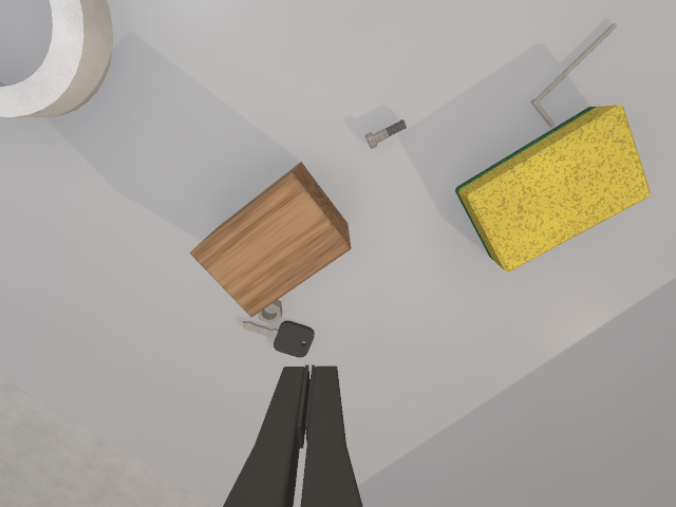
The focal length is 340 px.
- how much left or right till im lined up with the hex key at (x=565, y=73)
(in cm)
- 13.7 cm to the right
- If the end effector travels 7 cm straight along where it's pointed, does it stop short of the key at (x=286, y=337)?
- yes
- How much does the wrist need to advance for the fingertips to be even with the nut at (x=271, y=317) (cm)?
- 13.4 cm
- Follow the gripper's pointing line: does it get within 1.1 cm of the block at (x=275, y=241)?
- no
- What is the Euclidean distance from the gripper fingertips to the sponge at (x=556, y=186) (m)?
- 0.181 m
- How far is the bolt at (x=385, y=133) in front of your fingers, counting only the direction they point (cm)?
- 13.8 cm
